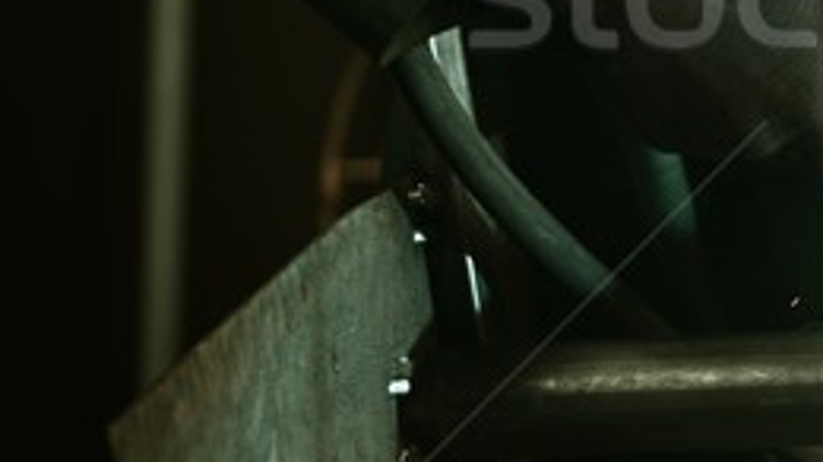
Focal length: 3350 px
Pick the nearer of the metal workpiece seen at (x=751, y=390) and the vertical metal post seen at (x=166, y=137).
The metal workpiece.
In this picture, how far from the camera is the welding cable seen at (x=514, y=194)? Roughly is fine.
~4 ft.
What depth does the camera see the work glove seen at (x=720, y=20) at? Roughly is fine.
~4 ft.
